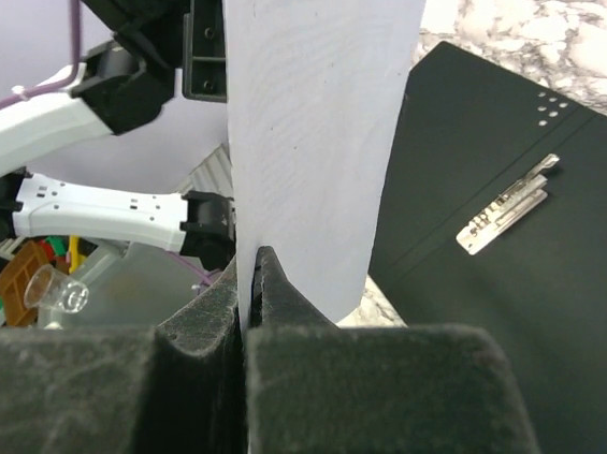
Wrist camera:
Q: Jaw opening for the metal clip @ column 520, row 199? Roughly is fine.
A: That'd be about 3 cm.
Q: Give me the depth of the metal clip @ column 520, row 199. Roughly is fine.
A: Its depth is about 45 cm.
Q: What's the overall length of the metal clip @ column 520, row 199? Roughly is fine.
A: About 11 cm, I think.
